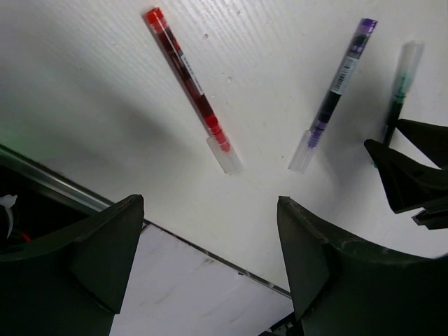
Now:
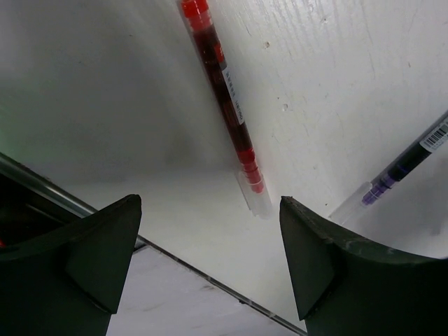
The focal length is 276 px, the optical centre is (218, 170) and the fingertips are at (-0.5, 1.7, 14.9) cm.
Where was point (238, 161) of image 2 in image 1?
[205, 127]
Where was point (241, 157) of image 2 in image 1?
[207, 122]
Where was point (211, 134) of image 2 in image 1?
[181, 109]
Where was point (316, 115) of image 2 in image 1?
[254, 82]
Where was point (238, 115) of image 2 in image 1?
[198, 88]
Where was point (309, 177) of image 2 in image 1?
[263, 134]
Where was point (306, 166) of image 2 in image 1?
[258, 125]
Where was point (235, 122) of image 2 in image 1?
[197, 94]
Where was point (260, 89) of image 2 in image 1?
[209, 68]
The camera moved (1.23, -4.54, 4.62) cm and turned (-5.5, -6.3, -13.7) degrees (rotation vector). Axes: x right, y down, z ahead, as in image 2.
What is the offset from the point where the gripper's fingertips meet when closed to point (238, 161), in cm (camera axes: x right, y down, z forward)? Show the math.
Same point in image 1: (205, 127)
Lens distortion: small
Without the rotation = (205, 127) rotated by (5.5, 6.3, 13.7) degrees = (249, 101)
Parallax in y = 101 − 161 = -60 px
Pixels from centre = 101 − 170 = -69 px
Depth = (focal length × move down − pixels from centre × move ahead) / parallax = (276 × (-4.54) − (-69) × 4.62) / (-60) = (-1253.04 − (-318.78)) / (-60) = -934.26 / (-60) = 15.6 cm
Right of the camera = (x − centre x) × depth / focal length = (238 − 218) × 15.6 / 276 = 1.1 cm
Down from the camera = (y − centre y) × depth / focal length = (161 − 170) × 15.6 / 276 = -0.5 cm
From the fingertips = (right, down, depth) − fingertips = (1.1, -0.5, 15.6) − (-0.5, 1.7, 14.9) = (1.6, -2.2, 0.7) cm
Would the fingertips close on that exact spot? no
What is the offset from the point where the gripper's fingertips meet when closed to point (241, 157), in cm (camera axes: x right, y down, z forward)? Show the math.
Same point in image 1: (207, 122)
Lens distortion: small
Without the rotation = (207, 122) rotated by (5.5, 6.3, 13.7) degrees = (252, 97)
Parallax in y = 97 − 157 = -60 px
Pixels from centre = 97 − 170 = -73 px
Depth = (focal length × move down − pixels from centre × move ahead) / parallax = (276 × (-4.54) − (-73) × 4.62) / (-60) = (-1253.04 − (-337.26)) / (-60) = -915.78 / (-60) = 15.3 cm
Right of the camera = (x − centre x) × depth / focal length = (241 − 218) × 15.3 / 276 = 1.3 cm
Down from the camera = (y − centre y) × depth / focal length = (157 − 170) × 15.3 / 276 = -0.7 cm
From the fingertips = (right, down, depth) − fingertips = (1.3, -0.7, 15.3) − (-0.5, 1.7, 14.9) = (1.8, -2.4, 0.4) cm
Would the fingertips close on that exact spot? no
